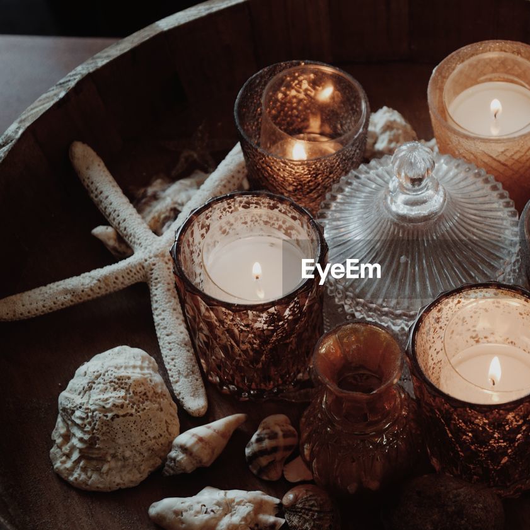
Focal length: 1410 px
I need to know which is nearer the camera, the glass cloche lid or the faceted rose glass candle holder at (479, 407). the faceted rose glass candle holder
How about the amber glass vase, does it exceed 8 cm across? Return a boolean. false
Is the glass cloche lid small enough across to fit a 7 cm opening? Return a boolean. false
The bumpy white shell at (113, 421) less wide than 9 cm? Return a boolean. true
